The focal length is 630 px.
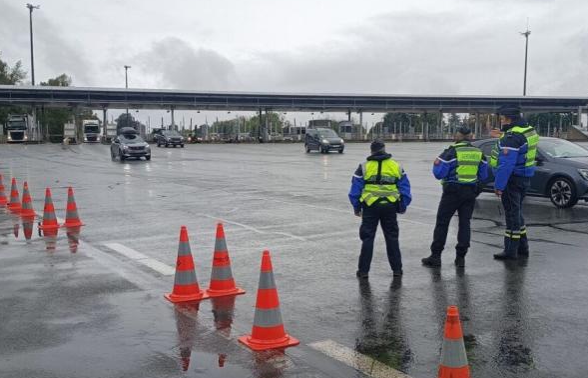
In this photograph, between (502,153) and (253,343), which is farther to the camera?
(502,153)

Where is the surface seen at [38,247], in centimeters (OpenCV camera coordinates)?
(-377, 86, 951)

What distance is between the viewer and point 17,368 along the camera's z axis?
15.4 feet

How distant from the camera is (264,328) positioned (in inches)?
201

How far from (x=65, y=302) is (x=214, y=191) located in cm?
1098

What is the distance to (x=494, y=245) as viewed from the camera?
9149 millimetres

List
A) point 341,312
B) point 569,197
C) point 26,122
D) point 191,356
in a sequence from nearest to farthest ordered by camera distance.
1. point 191,356
2. point 341,312
3. point 569,197
4. point 26,122

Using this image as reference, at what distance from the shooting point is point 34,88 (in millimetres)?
69975

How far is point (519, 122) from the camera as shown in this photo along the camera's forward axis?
8158 mm

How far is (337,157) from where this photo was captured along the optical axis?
125 ft

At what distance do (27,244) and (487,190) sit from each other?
31.1 feet

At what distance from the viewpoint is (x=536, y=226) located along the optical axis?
35.4 ft

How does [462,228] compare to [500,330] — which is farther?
[462,228]

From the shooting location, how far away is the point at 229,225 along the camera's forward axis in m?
11.3

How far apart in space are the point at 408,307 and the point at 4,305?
3972 millimetres

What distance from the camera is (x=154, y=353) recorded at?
4.98 metres

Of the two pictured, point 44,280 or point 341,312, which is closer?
point 341,312

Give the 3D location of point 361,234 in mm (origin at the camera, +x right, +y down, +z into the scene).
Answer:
(780, 521, 7275)

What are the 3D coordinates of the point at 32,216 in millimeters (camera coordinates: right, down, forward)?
(-5205, 545, 12818)

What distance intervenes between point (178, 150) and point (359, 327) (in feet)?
152

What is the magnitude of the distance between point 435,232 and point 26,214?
28.5 feet

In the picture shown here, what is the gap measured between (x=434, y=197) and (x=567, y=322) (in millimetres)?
10074

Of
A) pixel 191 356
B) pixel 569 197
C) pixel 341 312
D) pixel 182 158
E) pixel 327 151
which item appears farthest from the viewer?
pixel 327 151
